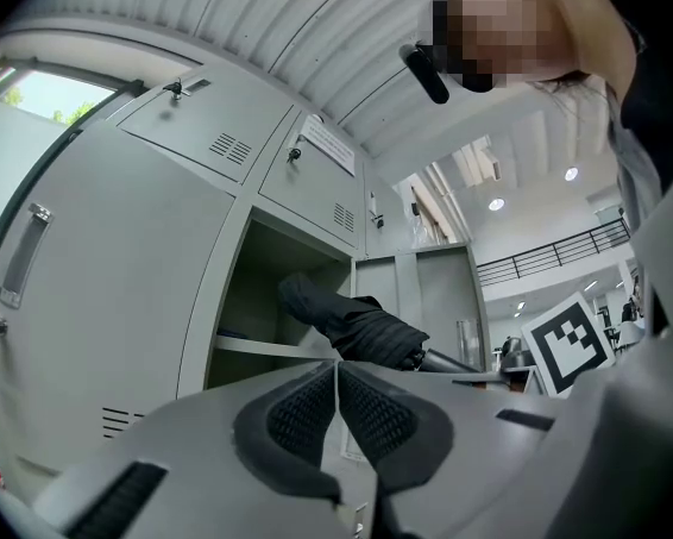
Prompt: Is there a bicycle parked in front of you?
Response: No, there isn't.

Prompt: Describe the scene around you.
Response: You are facing a bank of grey metal lockers, and one open compartment has a black folded umbrella sticking out of it. Above is a white corrugated ceiling, and to the right a bright room with a railed upper level and a black-and-white square marker can be seen. A person is partly visible at the upper right.

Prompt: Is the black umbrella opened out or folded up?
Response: Folded up.

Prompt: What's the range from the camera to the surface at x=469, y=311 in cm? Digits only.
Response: 27.7

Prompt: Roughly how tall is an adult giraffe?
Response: An adult giraffe is usually about 4.5 to 5.5 metres tall.

